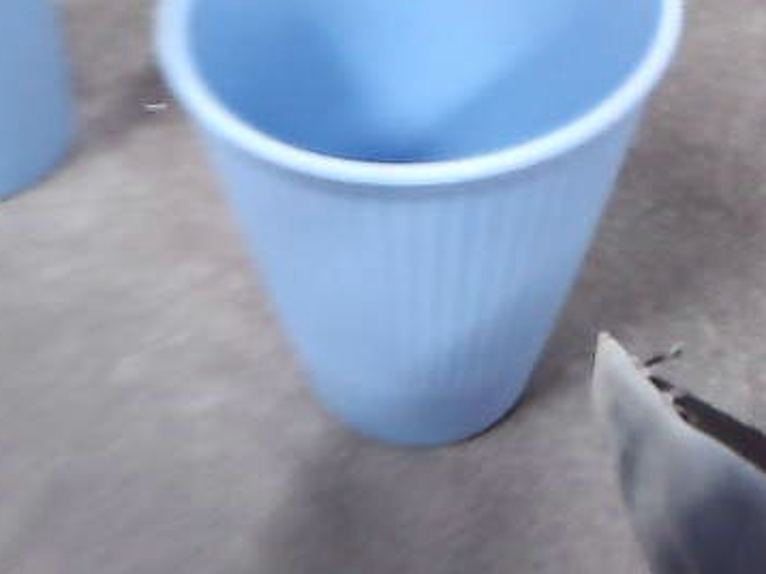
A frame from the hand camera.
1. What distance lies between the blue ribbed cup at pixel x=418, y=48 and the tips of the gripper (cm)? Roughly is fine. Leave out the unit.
10
